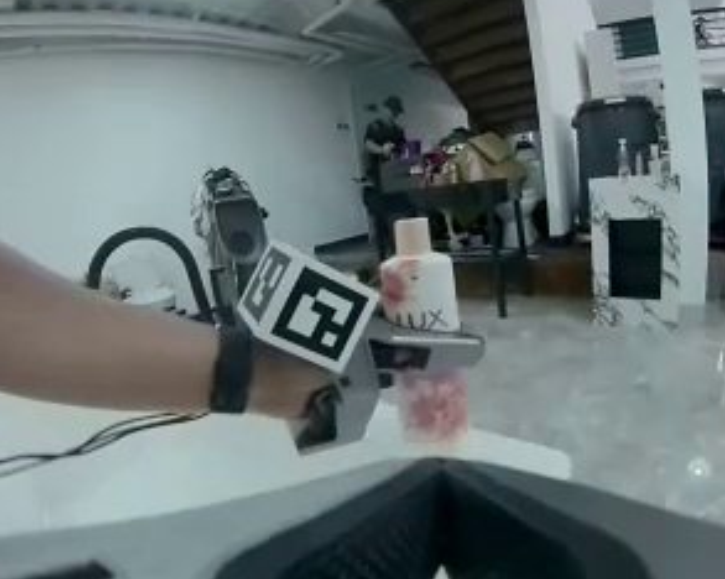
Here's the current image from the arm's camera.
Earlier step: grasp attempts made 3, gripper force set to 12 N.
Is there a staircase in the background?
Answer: Yes, at the top.
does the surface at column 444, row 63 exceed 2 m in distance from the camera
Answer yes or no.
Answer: yes
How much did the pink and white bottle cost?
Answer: Can't tell from the photo.
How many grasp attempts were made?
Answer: 3 attempts
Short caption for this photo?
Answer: Hand-held gripper holding a LUX bottle
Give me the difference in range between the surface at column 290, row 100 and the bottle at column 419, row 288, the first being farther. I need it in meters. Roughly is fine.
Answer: roughly 3.7 m
